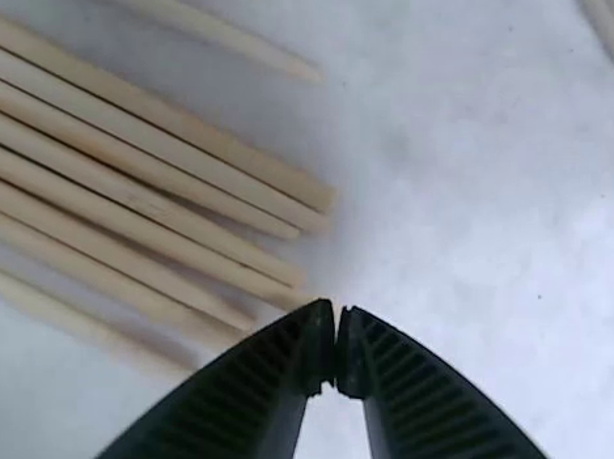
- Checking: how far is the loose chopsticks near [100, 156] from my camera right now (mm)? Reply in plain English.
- It's roughly 137mm from the lens.
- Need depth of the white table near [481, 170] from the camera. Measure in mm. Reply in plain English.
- Approximately 141mm.
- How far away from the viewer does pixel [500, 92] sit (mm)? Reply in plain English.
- Somewhere near 139mm.
